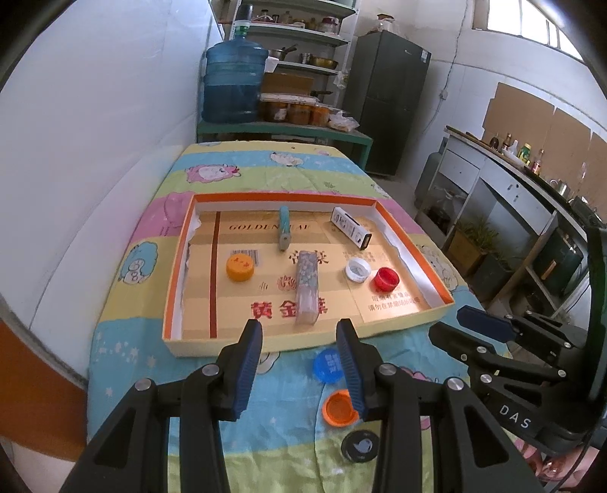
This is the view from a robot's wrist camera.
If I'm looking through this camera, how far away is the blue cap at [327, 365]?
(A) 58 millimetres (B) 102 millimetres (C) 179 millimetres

(C) 179 millimetres

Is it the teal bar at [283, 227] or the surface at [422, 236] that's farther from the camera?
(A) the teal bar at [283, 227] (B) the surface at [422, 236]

(B) the surface at [422, 236]

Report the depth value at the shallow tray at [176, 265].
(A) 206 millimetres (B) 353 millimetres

(A) 206 millimetres

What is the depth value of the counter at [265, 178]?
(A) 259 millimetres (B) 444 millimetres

(B) 444 millimetres

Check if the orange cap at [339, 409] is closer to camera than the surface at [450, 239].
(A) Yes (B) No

(A) Yes

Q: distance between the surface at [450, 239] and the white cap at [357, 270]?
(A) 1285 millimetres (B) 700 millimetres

(A) 1285 millimetres

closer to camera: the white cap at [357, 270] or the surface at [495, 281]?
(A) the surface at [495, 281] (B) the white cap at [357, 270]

(B) the white cap at [357, 270]

